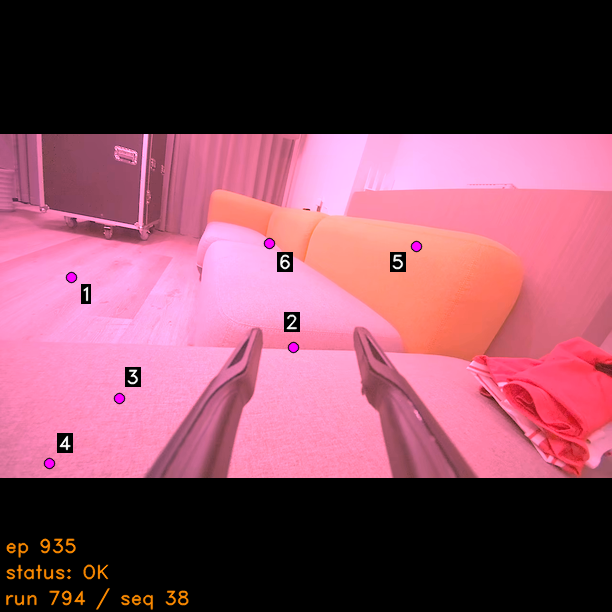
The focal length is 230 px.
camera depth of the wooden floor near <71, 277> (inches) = 45
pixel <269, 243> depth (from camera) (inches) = 73
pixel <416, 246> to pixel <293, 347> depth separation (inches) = 10
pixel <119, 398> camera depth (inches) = 8
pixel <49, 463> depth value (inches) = 5
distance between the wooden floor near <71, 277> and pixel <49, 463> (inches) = 58
